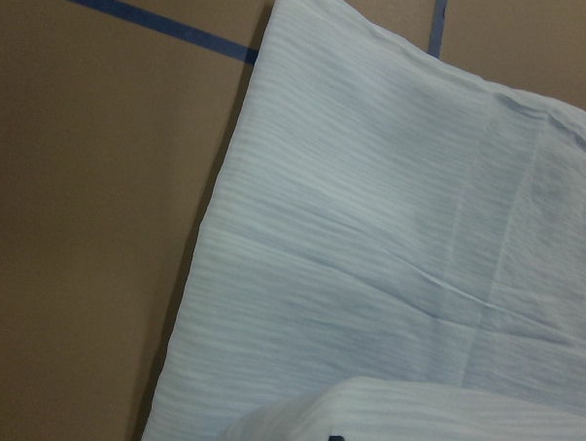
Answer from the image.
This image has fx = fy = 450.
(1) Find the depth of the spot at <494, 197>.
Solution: ~12.8 inches
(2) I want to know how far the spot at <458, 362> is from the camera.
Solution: ~12.0 inches
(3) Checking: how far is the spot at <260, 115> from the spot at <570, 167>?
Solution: ~9.6 inches
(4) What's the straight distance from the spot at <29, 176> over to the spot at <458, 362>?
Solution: ~11.2 inches
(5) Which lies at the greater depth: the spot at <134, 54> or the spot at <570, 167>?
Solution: the spot at <570, 167>
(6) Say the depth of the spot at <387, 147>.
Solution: ~12.0 inches
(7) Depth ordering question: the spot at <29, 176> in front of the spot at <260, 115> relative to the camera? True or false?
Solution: true
